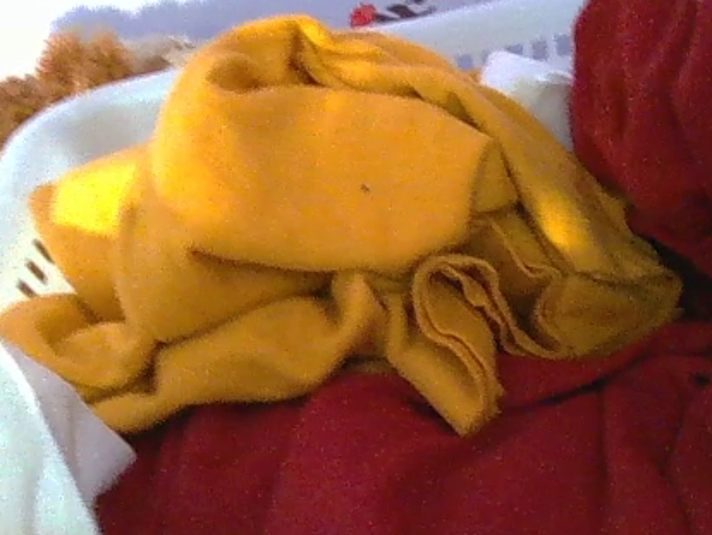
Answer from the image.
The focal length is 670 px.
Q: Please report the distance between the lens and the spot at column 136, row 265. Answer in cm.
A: approx. 14.1 centimeters
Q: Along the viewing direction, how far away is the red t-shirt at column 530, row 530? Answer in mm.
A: approx. 101 millimeters
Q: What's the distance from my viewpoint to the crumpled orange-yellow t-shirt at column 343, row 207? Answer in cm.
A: approx. 14.5 centimeters
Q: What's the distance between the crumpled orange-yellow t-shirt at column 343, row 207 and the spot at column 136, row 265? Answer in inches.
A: approx. 1.7 inches
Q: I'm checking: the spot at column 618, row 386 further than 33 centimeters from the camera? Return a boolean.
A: false
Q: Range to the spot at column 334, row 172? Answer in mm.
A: approx. 148 millimeters
